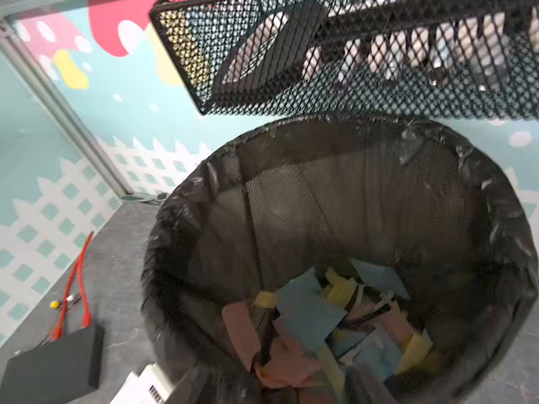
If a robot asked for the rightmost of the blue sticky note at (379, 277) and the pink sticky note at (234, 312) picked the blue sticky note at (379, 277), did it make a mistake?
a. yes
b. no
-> b
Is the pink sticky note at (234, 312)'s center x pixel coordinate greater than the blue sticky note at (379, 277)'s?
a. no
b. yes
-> a
